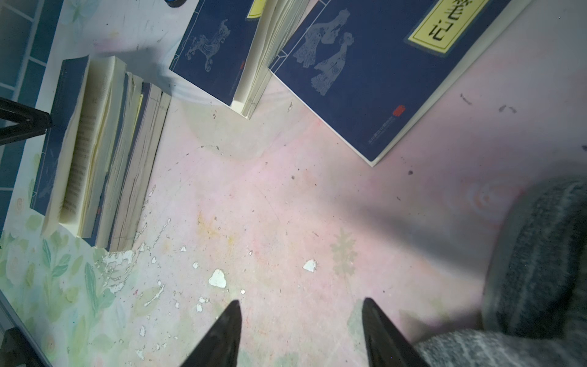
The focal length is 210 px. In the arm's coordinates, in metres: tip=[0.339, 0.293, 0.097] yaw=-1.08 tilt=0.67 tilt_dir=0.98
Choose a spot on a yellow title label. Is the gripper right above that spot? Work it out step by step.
Yellow title label: pixel (451, 16)
Going straight down, the gripper lands at: (329, 264)
Offset right in the image ≈ 0.088 m
Offset up in the image ≈ 0.163 m
Image right, in the arm's axes = (cos(yaw), sin(yaw)) = (cos(-1.08), sin(-1.08)) = (0.471, -0.882)
Image up, in the arm's axes = (-sin(yaw), cos(yaw)) = (0.882, 0.471)
Move = offset right × image right + offset up × image up = 0.088 × (0.471, -0.882) + 0.163 × (0.882, 0.471) = (0.185, -0.001) m
Target = tip + move = (0.339, 0.293) + (0.185, -0.001) = (0.524, 0.292) m
Length of the move = √(0.185² + (-0.001)²) = 0.185 m
Lined up (within 0.02 m)? 0.185 ≥ 0.02, so no
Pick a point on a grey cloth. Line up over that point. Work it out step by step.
Grey cloth: pixel (535, 294)
Going straight down, the gripper lands at: (329, 264)
Offset right in the image ≈ 0.124 m
Offset up in the image ≈ -0.004 m
Image right, in the arm's axes = (cos(yaw), sin(yaw)) = (cos(-1.08), sin(-1.08)) = (0.471, -0.882)
Image up, in the arm's axes = (-sin(yaw), cos(yaw)) = (0.882, 0.471)
Move = offset right × image right + offset up × image up = 0.124 × (0.471, -0.882) + (-0.004) × (0.882, 0.471) = (0.055, -0.111) m
Target = tip + move = (0.339, 0.293) + (0.055, -0.111) = (0.394, 0.182) m
Length of the move = √(0.055² + (-0.111)²) = 0.124 m
Lined up before the move (within 0.02 m)? 0.124 ≥ 0.02, so no
